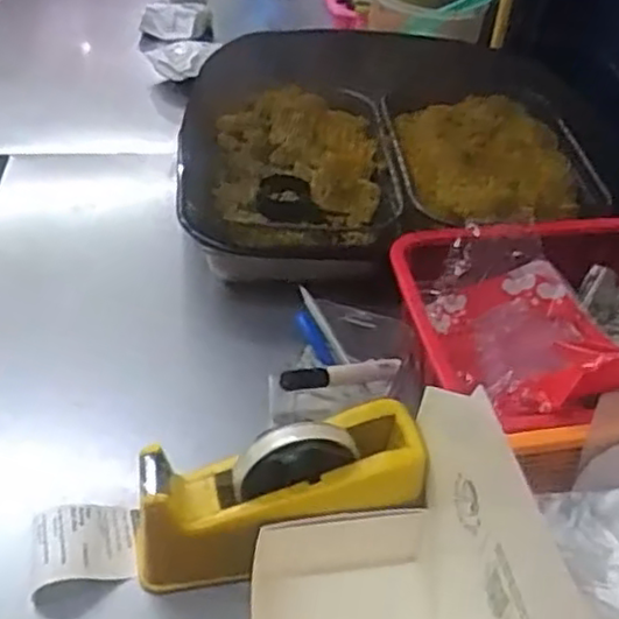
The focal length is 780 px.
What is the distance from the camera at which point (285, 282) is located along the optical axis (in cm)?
77.2

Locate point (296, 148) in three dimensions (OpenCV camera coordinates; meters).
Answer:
(-0.015, -0.188, 0.904)

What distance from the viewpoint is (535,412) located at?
546mm

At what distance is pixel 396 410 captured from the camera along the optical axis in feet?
1.787

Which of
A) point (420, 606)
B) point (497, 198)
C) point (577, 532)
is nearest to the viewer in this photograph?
point (577, 532)

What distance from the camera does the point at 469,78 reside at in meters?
0.985

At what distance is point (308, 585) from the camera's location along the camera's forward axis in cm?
54.5

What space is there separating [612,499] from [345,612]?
0.632ft

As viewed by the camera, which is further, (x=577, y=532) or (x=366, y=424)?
(x=366, y=424)

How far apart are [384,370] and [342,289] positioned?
0.427 ft

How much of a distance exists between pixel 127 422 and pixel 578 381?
0.766 m

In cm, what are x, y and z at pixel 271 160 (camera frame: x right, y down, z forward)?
(-4.5, -17.7, 91.8)

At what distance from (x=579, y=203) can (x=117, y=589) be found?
23.11 inches

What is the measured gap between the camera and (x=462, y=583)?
548 mm

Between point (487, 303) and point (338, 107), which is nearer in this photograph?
point (487, 303)

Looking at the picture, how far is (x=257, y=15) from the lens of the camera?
1142 millimetres

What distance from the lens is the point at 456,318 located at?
2.145ft

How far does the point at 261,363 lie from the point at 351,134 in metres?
0.318

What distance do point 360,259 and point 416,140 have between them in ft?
0.804

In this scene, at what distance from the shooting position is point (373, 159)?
871mm

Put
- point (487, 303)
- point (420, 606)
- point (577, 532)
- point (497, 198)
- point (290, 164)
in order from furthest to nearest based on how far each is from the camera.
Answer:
point (290, 164), point (497, 198), point (487, 303), point (420, 606), point (577, 532)

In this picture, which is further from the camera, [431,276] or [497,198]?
[497,198]

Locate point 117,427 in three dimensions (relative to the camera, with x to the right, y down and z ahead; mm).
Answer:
(-280, 171, 1147)
